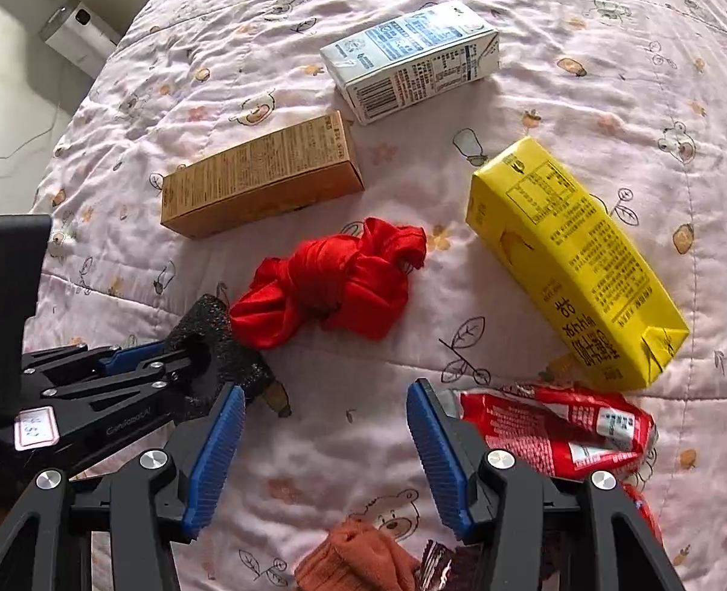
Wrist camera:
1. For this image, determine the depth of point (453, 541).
163mm
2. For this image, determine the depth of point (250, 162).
196mm
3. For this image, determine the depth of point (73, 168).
310mm
